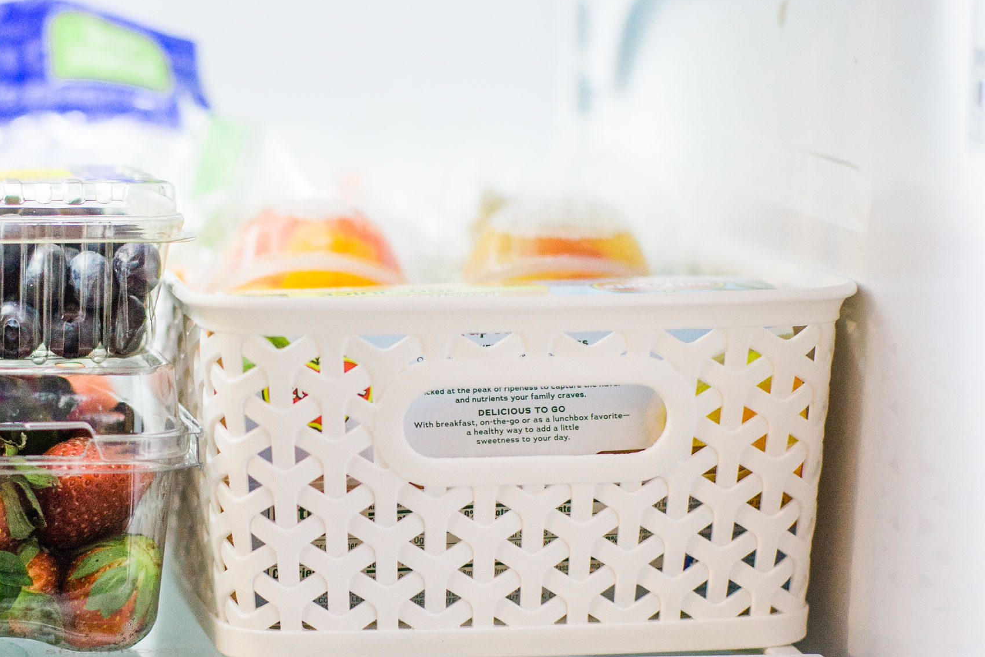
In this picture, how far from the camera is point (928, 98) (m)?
About 0.688 m from the camera.
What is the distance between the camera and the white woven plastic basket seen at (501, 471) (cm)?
That's 71.3 cm.
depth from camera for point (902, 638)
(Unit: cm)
Somewhere near 70.7 cm.
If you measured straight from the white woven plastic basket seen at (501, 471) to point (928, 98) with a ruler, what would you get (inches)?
My estimate is 6.3 in.
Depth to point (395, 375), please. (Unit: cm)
Roughly 70.5 cm.
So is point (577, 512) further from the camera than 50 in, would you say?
No.
